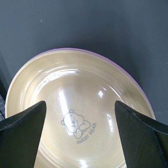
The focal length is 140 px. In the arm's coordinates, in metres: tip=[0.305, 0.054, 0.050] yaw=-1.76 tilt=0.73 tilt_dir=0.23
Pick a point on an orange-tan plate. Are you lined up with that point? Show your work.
Orange-tan plate: at (76, 87)
Spot straight below the gripper: (86, 97)
Offset right in the picture: about -0.013 m
Offset up in the picture: about 0.013 m
Picture right, in the arm's axes = (cos(yaw), sin(yaw)) = (cos(-1.76), sin(-1.76)) = (-0.188, -0.982)
Picture up, in the arm's axes = (-sin(yaw), cos(yaw)) = (0.982, -0.188)
Move = offset right * picture right + offset up * picture up = -0.013 * (-0.188, -0.982) + 0.013 * (0.982, -0.188) = (0.015, 0.010) m
New position = tip + move = (0.305, 0.054) + (0.015, 0.010) = (0.320, 0.064) m
Length of the move = sqrt(0.015^2 + 0.010^2) = 0.018 m
Lined up (within 0.02 m)? 0.018 < 0.02, so yes
